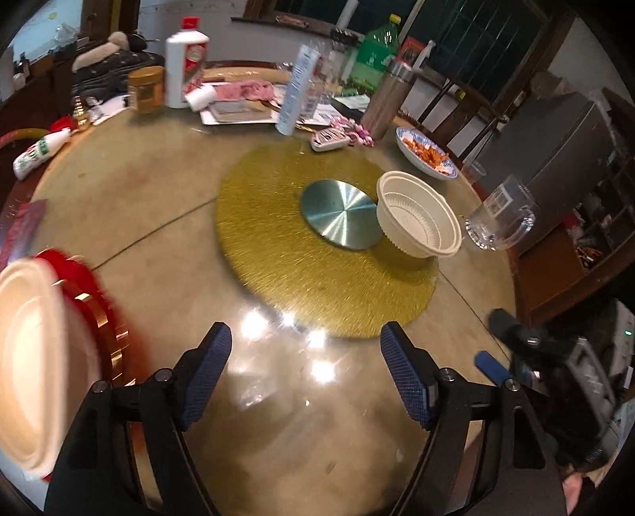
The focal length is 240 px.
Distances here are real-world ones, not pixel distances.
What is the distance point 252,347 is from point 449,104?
1.649m

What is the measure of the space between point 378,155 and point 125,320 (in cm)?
50.1

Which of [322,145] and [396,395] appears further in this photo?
[322,145]

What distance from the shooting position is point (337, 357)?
0.809ft

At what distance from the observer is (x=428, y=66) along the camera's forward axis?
1041mm

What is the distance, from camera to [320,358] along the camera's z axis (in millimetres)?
241

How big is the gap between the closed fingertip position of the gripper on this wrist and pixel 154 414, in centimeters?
9.1

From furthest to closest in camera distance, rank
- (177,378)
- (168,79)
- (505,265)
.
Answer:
(505,265) > (168,79) > (177,378)

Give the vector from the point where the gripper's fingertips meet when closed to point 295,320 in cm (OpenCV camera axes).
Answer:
(-1.0, 2.5, 10.4)

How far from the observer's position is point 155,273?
0.230m

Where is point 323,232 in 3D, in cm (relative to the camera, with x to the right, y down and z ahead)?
(2.1, -3.3, 29.1)

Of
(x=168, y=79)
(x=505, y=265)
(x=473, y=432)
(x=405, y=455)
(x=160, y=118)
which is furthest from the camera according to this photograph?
(x=505, y=265)

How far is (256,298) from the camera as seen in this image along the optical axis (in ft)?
0.830

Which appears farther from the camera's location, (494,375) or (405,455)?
(405,455)

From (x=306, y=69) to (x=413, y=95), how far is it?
4.478 ft

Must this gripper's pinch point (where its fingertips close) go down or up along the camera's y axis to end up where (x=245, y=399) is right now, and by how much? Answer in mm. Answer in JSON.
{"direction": "down", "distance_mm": 96}

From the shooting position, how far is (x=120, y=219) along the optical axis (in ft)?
0.797

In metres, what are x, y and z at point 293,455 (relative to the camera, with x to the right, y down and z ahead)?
(-0.012, 0.187, 0.180)

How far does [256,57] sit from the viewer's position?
1093 mm

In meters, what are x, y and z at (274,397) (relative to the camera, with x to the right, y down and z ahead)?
(-0.030, 0.131, 0.208)

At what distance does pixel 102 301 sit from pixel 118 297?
7.7cm

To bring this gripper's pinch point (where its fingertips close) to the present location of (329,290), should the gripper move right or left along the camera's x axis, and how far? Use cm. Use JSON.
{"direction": "right", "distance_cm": 2.5}

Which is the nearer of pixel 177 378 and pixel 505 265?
pixel 177 378

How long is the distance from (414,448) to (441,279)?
0.855 feet

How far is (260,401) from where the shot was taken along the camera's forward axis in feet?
0.662

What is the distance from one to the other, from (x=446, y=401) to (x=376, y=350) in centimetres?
21.5

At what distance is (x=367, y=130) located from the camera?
0.472m
